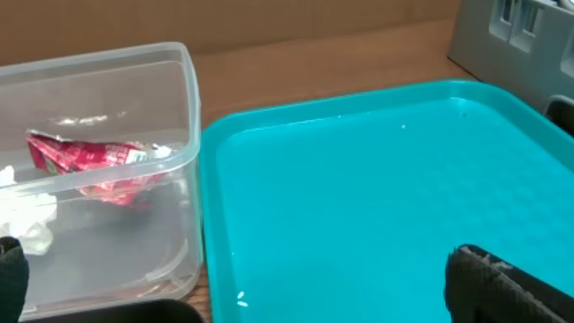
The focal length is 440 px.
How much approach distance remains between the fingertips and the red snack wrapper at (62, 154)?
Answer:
0.242m
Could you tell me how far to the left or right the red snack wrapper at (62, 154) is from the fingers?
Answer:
0.148m to the left
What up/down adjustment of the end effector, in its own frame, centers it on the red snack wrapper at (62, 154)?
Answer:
0.126m down
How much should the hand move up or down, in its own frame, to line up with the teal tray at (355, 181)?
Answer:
0.141m down
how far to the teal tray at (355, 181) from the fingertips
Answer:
0.284m
